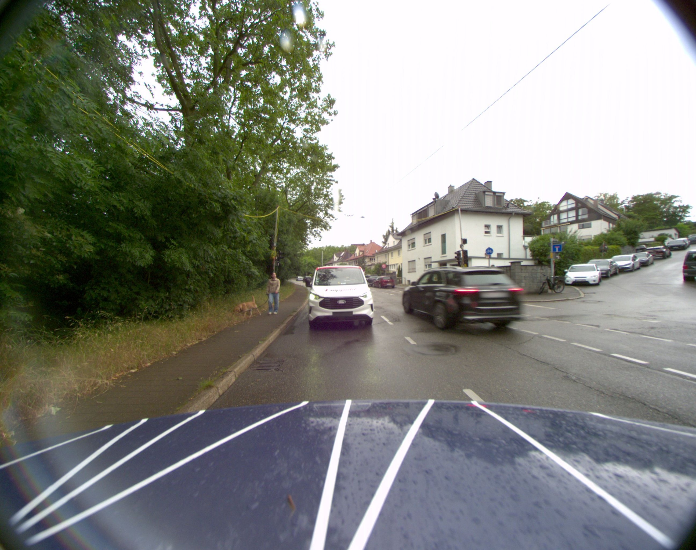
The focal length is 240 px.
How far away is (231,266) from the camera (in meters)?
11.1

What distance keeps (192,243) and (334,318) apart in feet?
13.7

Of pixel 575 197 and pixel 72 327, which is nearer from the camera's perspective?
pixel 72 327

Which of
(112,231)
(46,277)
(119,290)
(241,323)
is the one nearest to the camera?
(46,277)

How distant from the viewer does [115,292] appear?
5.37 meters

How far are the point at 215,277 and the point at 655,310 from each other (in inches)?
655

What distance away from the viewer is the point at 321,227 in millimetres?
25673

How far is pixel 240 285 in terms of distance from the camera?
1117 centimetres

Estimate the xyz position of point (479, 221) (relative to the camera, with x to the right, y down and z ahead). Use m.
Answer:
(12.93, -5.62, 24.35)

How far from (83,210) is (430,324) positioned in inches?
339

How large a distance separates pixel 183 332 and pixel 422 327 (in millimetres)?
6485

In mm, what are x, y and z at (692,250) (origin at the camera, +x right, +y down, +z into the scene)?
(23931, -1885, 17046)

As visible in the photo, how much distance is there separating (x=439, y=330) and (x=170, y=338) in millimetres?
6802

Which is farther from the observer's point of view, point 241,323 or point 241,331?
point 241,323

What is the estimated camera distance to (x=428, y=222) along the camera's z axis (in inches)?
1128

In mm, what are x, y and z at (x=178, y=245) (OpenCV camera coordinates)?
(-4009, -759, 5720)

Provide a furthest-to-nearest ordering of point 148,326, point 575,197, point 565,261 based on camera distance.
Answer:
point 575,197 → point 565,261 → point 148,326

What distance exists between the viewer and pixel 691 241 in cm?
4804

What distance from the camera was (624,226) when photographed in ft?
113

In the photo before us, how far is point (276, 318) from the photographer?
363 inches

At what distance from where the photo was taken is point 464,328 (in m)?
5.70

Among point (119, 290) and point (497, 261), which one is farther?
point (497, 261)

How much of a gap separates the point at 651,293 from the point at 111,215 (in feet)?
72.4
